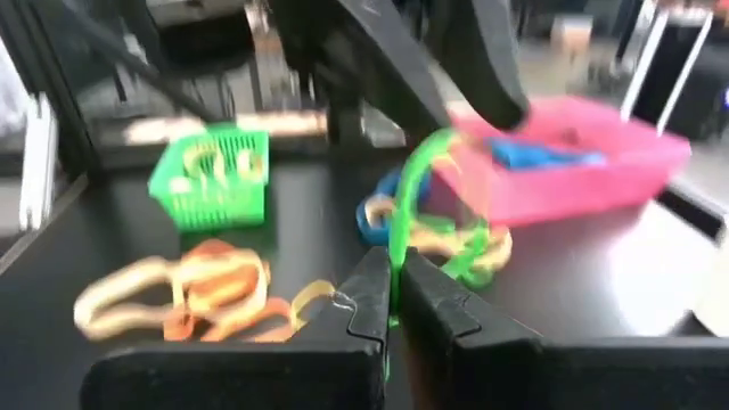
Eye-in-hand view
For the spot at pixel 89,248 and the spot at pixel 352,133, which is farther from the camera?
Answer:
The spot at pixel 352,133.
Which one's nearer, the spot at pixel 147,139 or the spot at pixel 153,43?
Answer:
The spot at pixel 153,43.
Depth reading at the spot at pixel 39,305?
Answer:
Roughly 0.306 meters.
Depth comparison between the spot at pixel 164,73 and the spot at pixel 366,166: which is farther?
Answer:
The spot at pixel 366,166.
